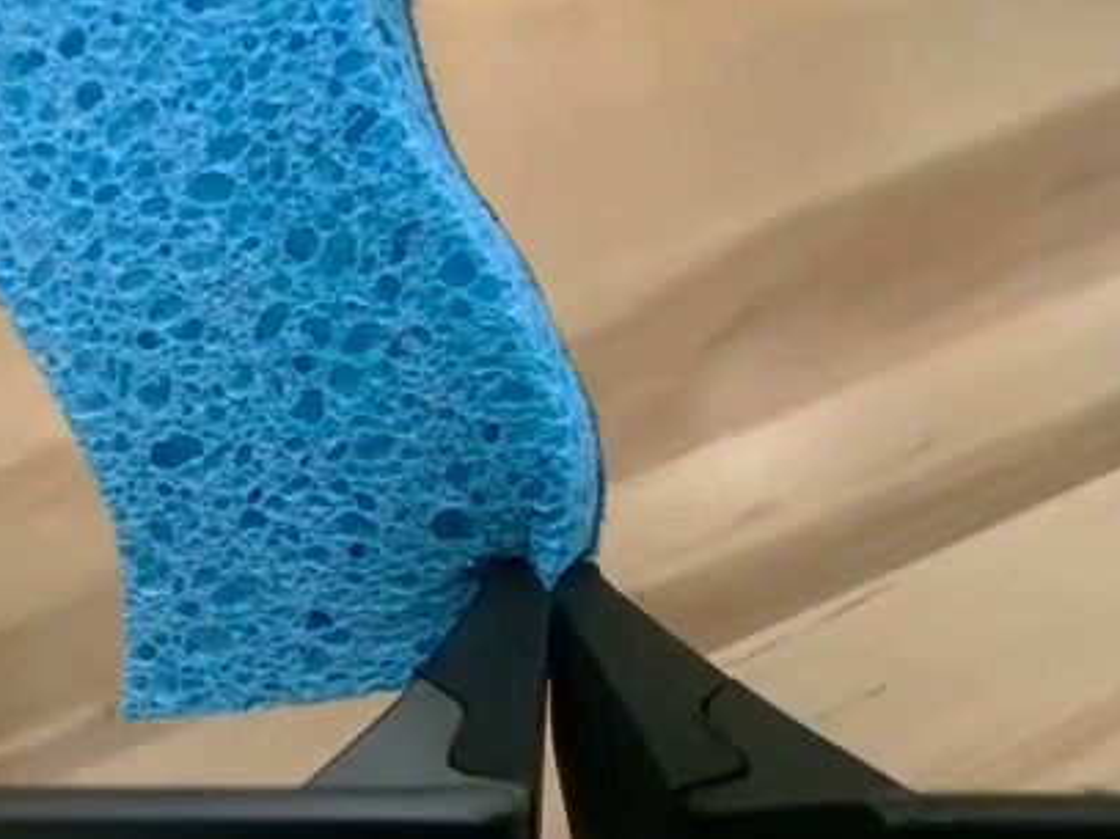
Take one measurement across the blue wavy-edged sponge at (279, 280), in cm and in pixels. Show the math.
Physical span ≈ 5.9 cm
Opposite edges: (38, 362), (489, 209)
Apparent span = √((489 - 38)² + (362 - 209)²) = 476 px
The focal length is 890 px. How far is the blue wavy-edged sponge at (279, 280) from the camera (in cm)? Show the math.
Depth = focal length · physical span / apparent span = 890 · 5.9 / 476 = 11.0 cm
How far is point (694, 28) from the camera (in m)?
0.216
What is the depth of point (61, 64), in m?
0.103
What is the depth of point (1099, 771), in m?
0.214
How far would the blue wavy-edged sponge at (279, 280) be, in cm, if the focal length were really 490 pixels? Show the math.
Depth = focal length · physical span / apparent span = 490 · 5.9 / 476 = 6.1 cm
